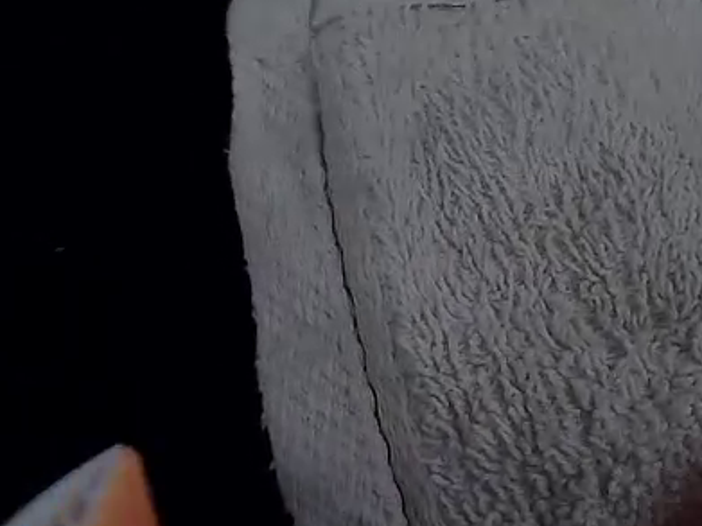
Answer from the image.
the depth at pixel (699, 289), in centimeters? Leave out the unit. 12.1
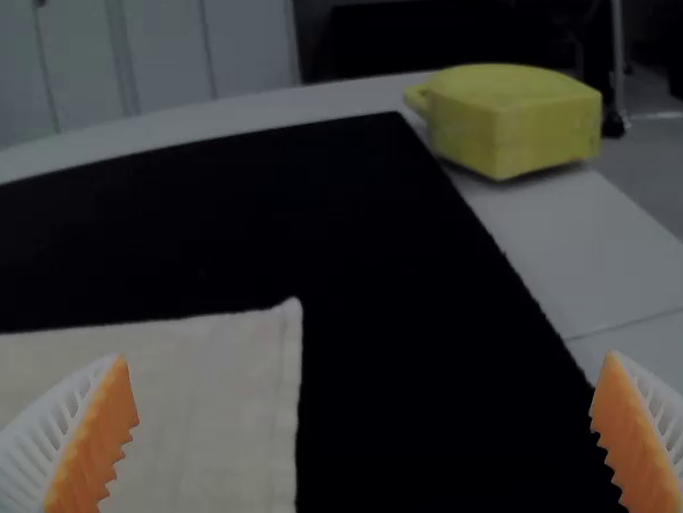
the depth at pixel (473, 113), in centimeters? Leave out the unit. 64.8
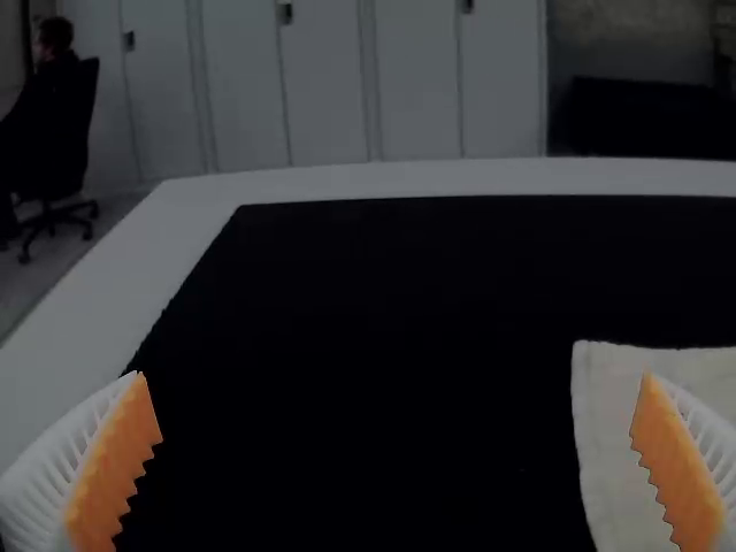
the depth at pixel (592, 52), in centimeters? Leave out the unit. 340.5
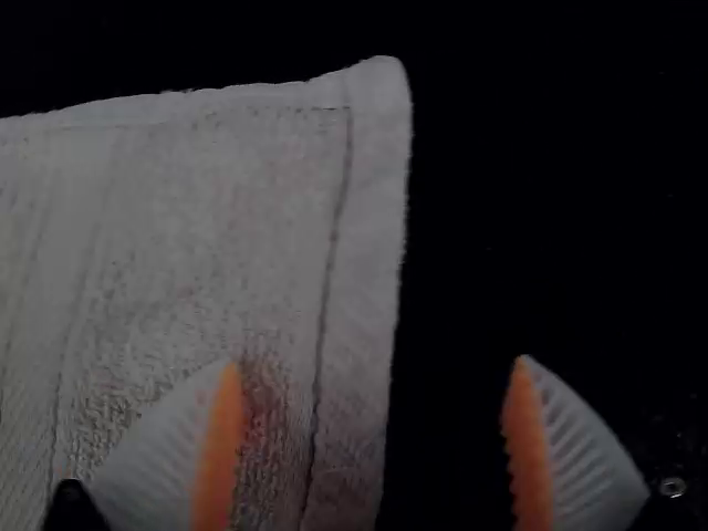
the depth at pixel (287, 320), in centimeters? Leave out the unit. 11.7
